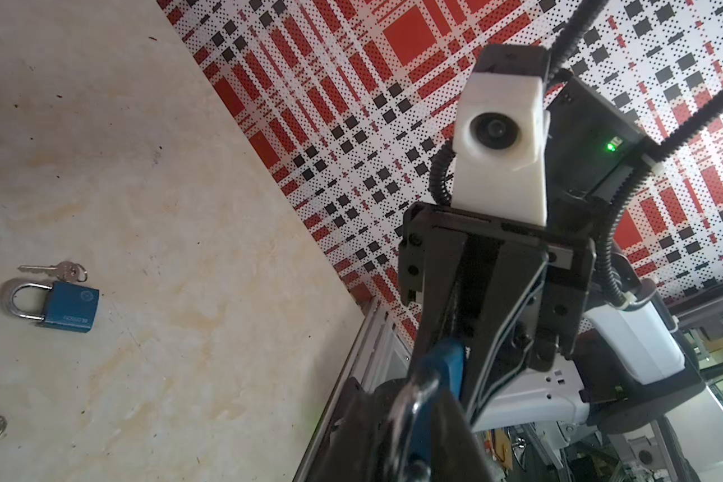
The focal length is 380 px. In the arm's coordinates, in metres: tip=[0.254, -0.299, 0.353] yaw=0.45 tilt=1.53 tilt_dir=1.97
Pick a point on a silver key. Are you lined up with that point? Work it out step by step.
Silver key: at (67, 272)
Where the gripper would land if lowered straight down: below the picture
Offset right in the picture ≈ -0.071 m
Offset up in the picture ≈ 0.219 m
Picture right, in the arm's axes = (cos(yaw), sin(yaw)) = (cos(0.45), sin(0.45)) = (0.900, 0.435)
Picture up, in the arm's axes = (-sin(yaw), cos(yaw)) = (-0.435, 0.900)
Move = offset right × picture right + offset up × picture up = -0.071 × (0.900, 0.435) + 0.219 × (-0.435, 0.900) = (-0.159, 0.166) m
New position = tip + move = (0.254, -0.299) + (-0.159, 0.166) = (0.095, -0.133) m
Length of the move = √((-0.159)² + 0.166²) = 0.230 m
Lined up (within 0.02 m)? 0.230 ≥ 0.02, so no
